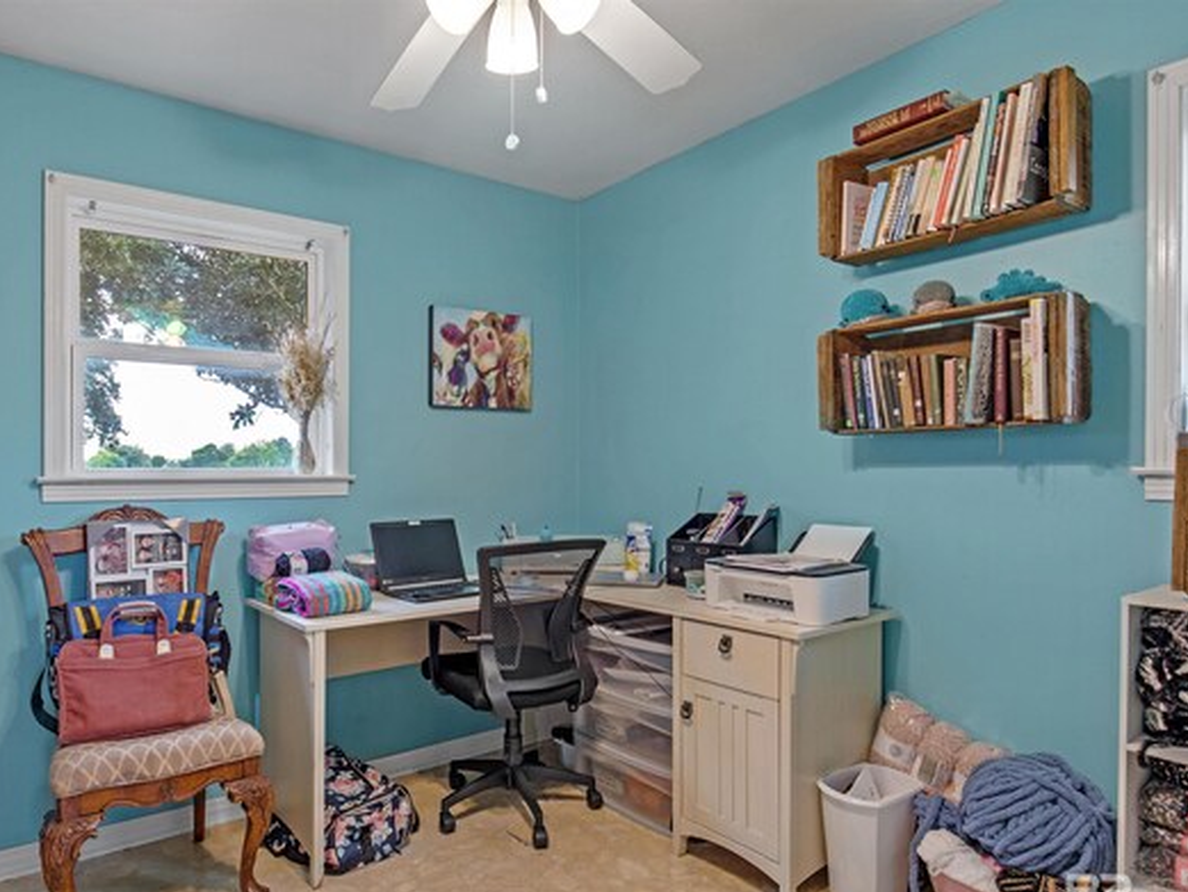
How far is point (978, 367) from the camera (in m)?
2.05
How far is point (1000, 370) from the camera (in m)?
2.03
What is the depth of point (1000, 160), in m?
1.98
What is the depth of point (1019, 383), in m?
2.01
